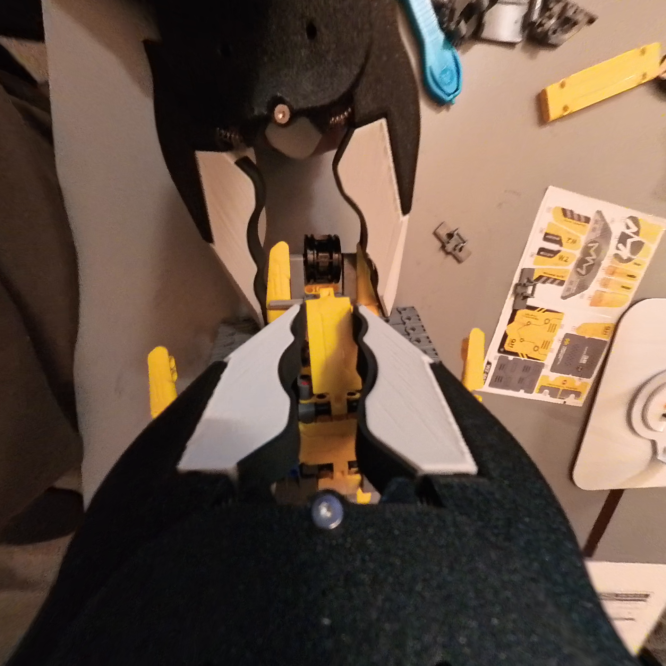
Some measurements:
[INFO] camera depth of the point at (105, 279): 22.2 cm
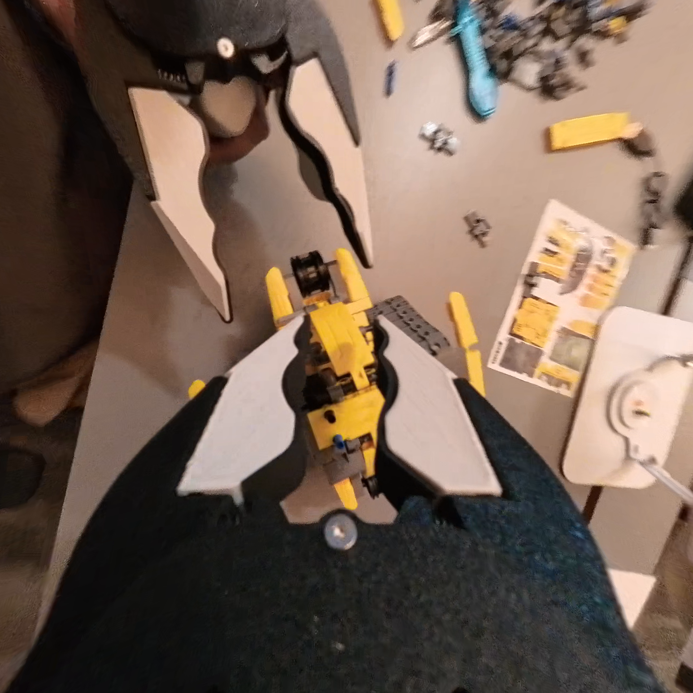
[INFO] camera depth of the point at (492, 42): 26.8 cm
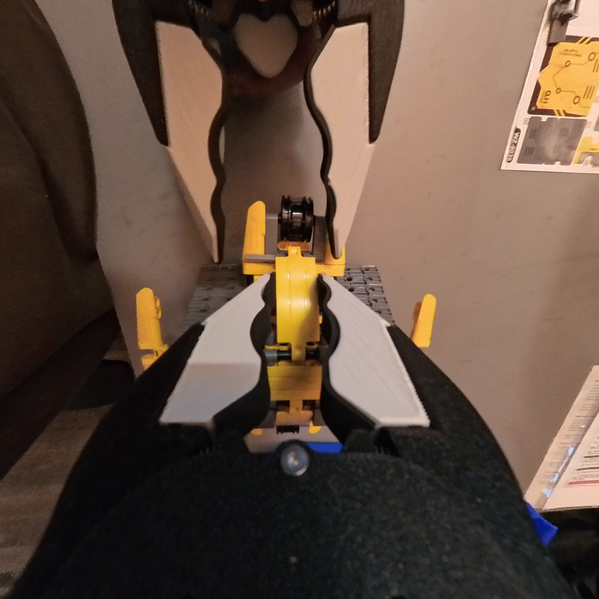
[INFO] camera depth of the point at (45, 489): 134.2 cm
